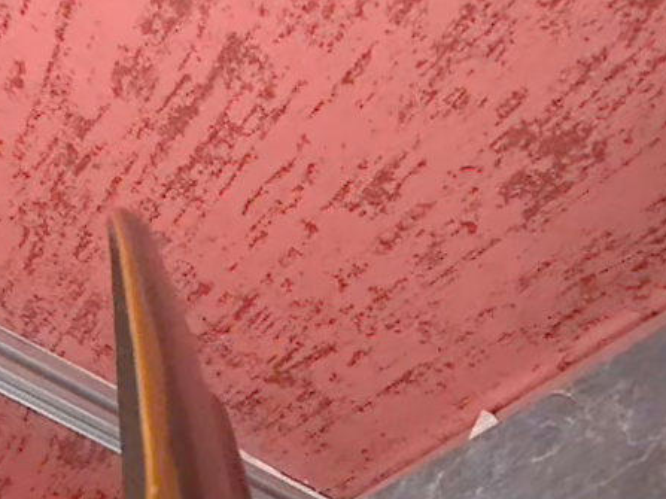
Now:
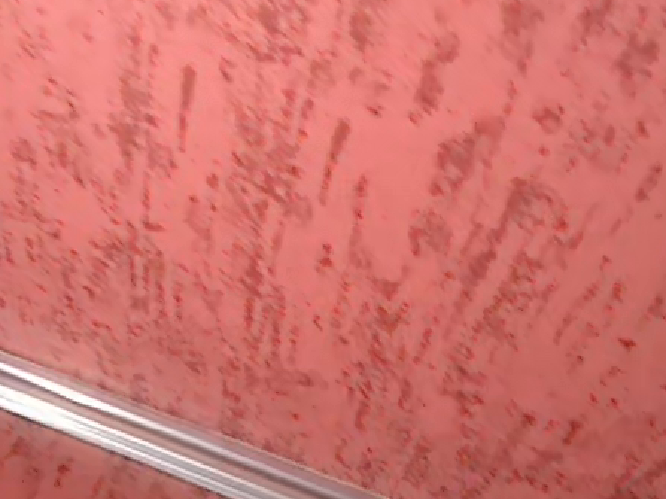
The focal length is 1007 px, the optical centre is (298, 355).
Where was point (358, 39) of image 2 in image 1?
out of view
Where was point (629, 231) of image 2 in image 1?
[330, 113]
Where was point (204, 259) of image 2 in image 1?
out of view
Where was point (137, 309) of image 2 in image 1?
out of view
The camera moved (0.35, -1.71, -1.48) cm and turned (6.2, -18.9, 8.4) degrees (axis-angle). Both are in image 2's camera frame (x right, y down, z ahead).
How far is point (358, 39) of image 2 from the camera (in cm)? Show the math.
Same point in image 1: out of view, so can't triangulate
Estimated depth ≈ 49.2 cm
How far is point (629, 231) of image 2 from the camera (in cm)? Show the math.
Same point in image 1: (330, 113)
Lens distortion: small, but non-square pixels can throw off triangulation
Estimated depth ≈ 53.4 cm
